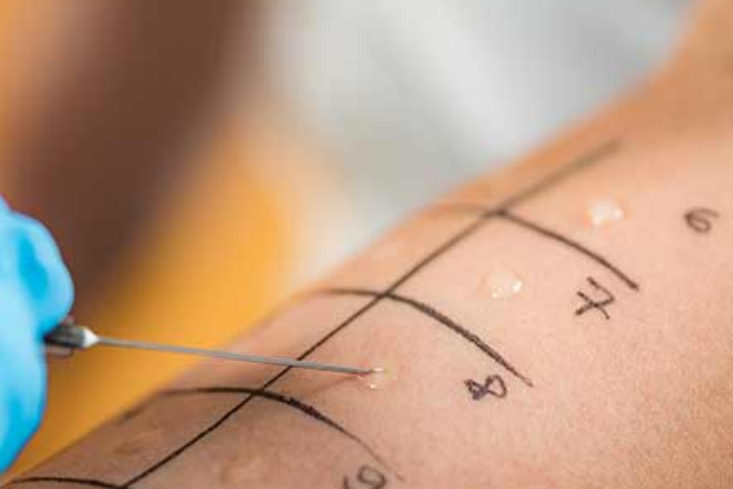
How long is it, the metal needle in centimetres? approximately 4 cm
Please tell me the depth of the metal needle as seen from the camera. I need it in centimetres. approximately 18 cm
